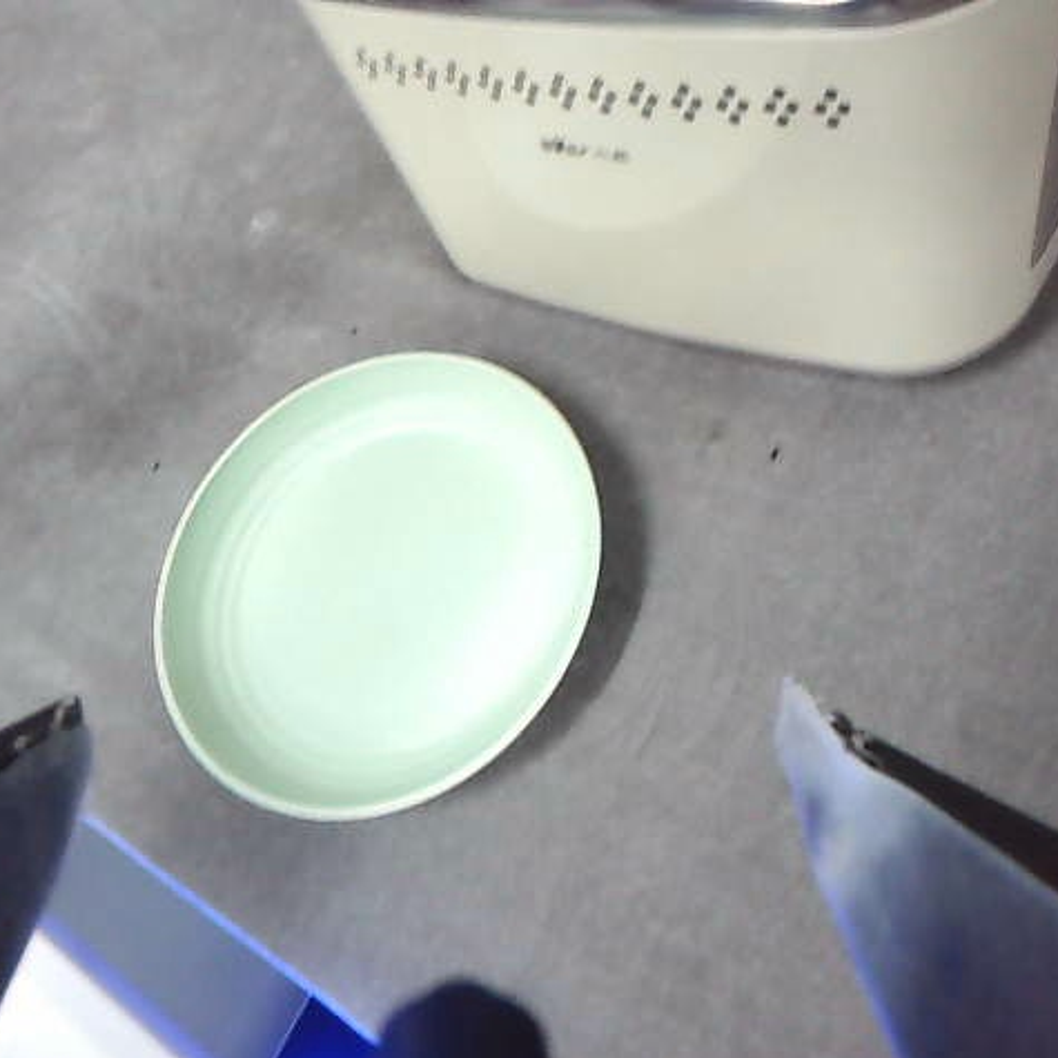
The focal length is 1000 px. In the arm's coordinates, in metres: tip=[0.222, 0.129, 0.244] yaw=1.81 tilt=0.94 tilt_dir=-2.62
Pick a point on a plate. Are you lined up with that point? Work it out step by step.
Plate: at (379, 584)
Spot straight below the gripper: (690, 951)
Gap right in the image ~ -0.113 m
Gap up in the image ~ 0.146 m
Image right, in the arm's axes = (cos(yaw), sin(yaw)) = (cos(1.81), sin(1.81)) = (-0.237, 0.972)
Image up, in the arm's axes = (-sin(yaw), cos(yaw)) = (-0.972, -0.237)
Move = gap right * image right + gap up * image up = -0.113 * (-0.237, 0.972) + 0.146 * (-0.972, -0.237) = (-0.115, -0.144) m
New position = tip + move = (0.222, 0.129) + (-0.115, -0.144) = (0.107, -0.015) m
Distance to move = sqrt((-0.115)**2 + (-0.144)**2) = 0.184 m
Lined up (within 0.02 m)? 0.184 >= 0.02, so no
